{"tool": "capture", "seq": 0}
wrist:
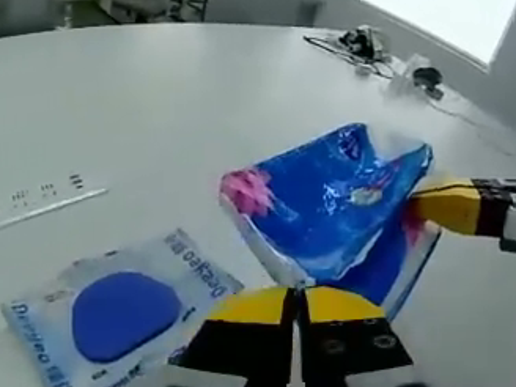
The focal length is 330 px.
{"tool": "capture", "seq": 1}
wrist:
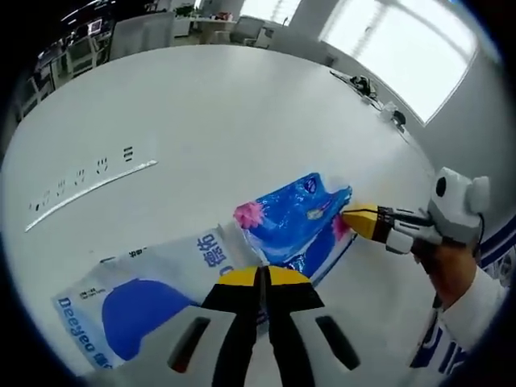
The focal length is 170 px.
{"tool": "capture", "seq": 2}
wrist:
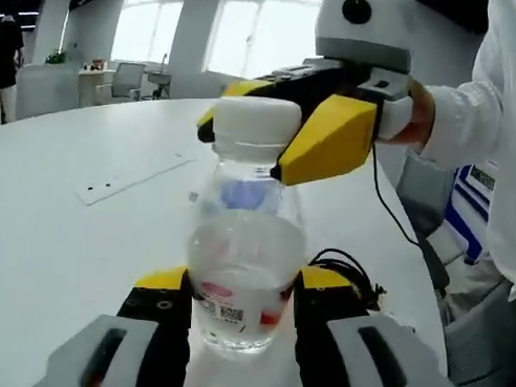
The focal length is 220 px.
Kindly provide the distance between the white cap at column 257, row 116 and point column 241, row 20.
Roughly 292.2 centimeters in a straight line.
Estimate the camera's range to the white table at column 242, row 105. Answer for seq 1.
Maybe 28.0 centimeters.
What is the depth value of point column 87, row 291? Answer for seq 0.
I'd say 27.3 centimeters.
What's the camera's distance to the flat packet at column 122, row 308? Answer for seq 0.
It's about 27.4 centimeters away.
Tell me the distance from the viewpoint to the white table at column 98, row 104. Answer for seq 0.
It's about 51.1 centimeters away.
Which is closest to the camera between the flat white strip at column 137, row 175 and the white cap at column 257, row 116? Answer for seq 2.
Going with the white cap.
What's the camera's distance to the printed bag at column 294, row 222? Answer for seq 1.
It's about 15.5 centimeters away.
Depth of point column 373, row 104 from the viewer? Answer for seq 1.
Estimated at 77.9 centimeters.
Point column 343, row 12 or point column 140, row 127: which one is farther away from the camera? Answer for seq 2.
Point column 140, row 127, I'd say.
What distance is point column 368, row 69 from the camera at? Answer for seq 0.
About 113.9 centimeters from the camera.
